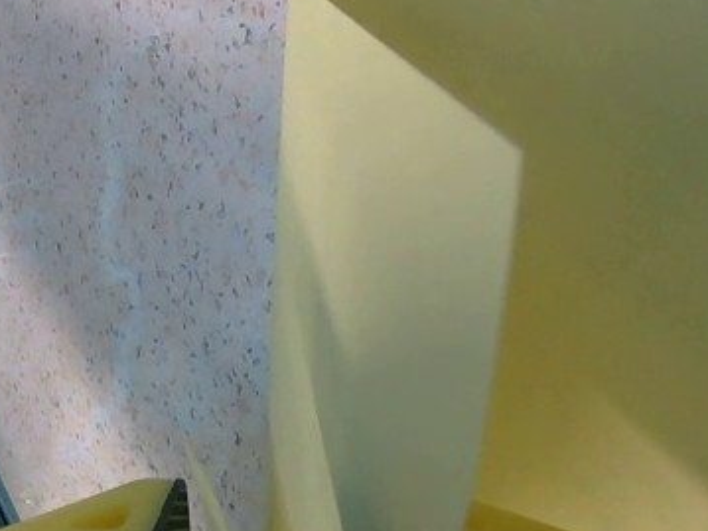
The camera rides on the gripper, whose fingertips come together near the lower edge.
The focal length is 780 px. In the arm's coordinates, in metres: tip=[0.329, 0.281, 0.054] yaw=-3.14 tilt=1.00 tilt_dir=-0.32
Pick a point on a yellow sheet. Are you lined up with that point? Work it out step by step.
Yellow sheet: at (697, 265)
Spot straight below the gripper: (510, 425)
Error right in the picture: about 0.025 m
Error up in the picture: about 0.030 m
Picture right, in the arm's axes = (cos(yaw), sin(yaw)) = (cos(-3.14), sin(-3.14)) = (-1.000, -0.002)
Picture up, in the arm's axes = (-sin(yaw), cos(yaw)) = (0.002, -1.000)
Move = error right * picture right + error up * picture up = 0.025 * (-1.000, -0.002) + 0.030 * (0.002, -1.000) = (-0.025, -0.030) m
Target = tip + move = (0.329, 0.281) + (-0.025, -0.030) = (0.304, 0.251) m
Length of the move = sqrt((-0.025)^2 + (-0.030)^2) = 0.039 m
Lined up (within 0.02 m)? 0.039 >= 0.02, so no
